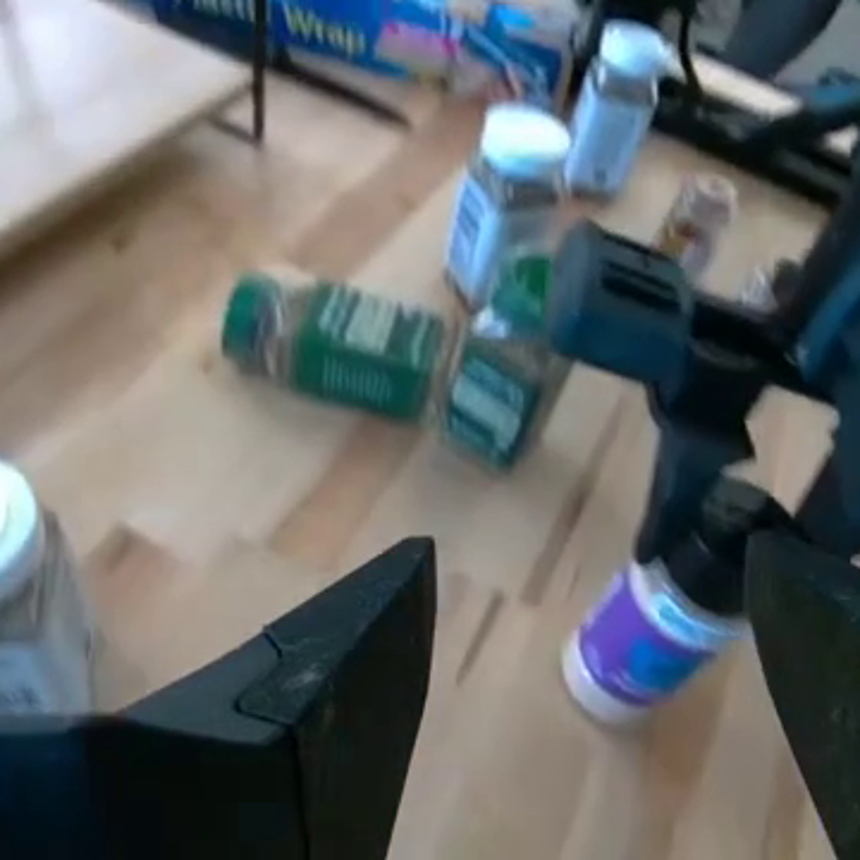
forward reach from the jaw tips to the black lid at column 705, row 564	5 inches
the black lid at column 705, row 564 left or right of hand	Right
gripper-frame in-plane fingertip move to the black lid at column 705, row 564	Right by 2 inches; down by 3 inches
